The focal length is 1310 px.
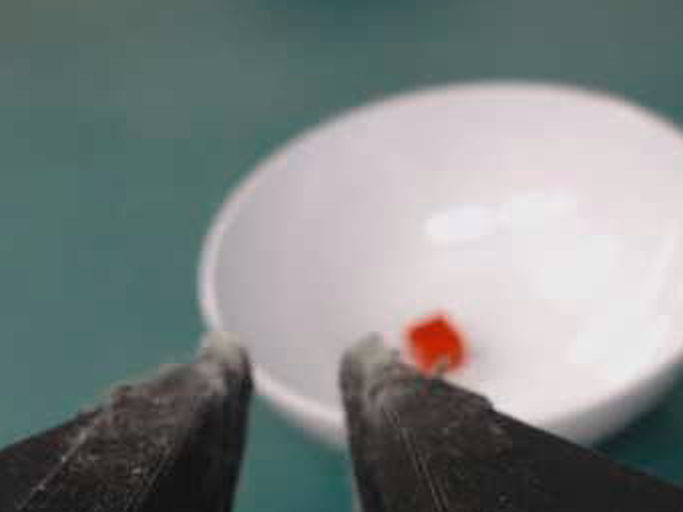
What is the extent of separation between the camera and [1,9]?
0.70m

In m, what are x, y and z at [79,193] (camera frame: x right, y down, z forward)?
(-0.112, -0.027, 0.557)

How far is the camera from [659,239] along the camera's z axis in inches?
16.41

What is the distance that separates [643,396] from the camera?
0.34 metres

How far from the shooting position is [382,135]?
0.45m

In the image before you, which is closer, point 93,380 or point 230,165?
point 93,380

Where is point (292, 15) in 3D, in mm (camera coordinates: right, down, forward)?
(-24, -118, 648)

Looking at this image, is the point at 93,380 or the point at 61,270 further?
the point at 61,270

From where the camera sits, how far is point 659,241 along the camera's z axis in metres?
0.42

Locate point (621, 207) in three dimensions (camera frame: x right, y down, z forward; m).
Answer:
(0.092, -0.016, 0.432)

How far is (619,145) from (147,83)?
267 millimetres

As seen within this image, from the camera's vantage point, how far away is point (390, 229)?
1.497 ft

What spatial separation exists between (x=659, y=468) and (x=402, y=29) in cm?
29.0

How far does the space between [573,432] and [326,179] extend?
0.14 m

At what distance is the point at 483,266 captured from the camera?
1.499 feet

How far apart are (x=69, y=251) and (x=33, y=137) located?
0.307ft

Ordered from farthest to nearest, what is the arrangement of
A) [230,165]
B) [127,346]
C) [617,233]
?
[230,165], [127,346], [617,233]

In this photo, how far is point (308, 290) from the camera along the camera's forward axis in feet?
1.43

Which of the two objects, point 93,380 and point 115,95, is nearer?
point 93,380

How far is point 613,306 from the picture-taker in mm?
425

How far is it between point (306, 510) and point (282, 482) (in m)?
0.01

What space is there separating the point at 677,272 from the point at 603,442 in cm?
5.7

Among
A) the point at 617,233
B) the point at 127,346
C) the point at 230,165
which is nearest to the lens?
the point at 617,233
